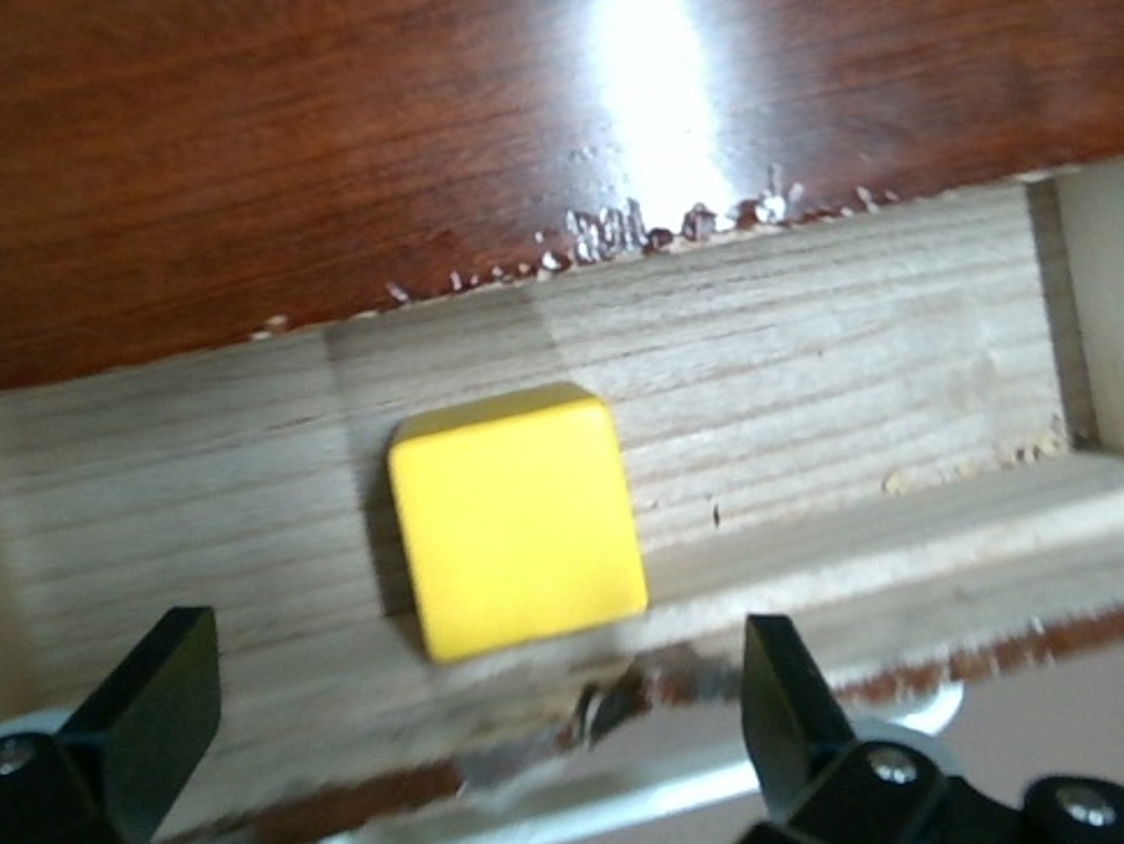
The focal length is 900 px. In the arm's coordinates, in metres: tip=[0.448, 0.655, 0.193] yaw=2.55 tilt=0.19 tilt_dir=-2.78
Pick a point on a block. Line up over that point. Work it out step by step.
Block: pixel (511, 522)
Where the gripper would land: (481, 593)
Error right in the picture ≈ 0.006 m
Error up in the picture ≈ 0.015 m
Picture right, in the arm's axes = (cos(yaw), sin(yaw)) = (cos(2.55), sin(2.55)) = (-0.830, 0.558)
Picture up, in the arm's axes = (-sin(yaw), cos(yaw)) = (-0.558, -0.830)
Move = error right × picture right + error up × picture up = 0.006 × (-0.830, 0.558) + 0.015 × (-0.558, -0.830) = (-0.013, -0.009) m
Goal = tip + move = (0.448, 0.655) + (-0.013, -0.009) = (0.435, 0.646) m
Distance to move = √((-0.013)² + (-0.009)²) = 0.016 m
Lined up before the move (within 0.02 m)? 0.016 < 0.02, so yes
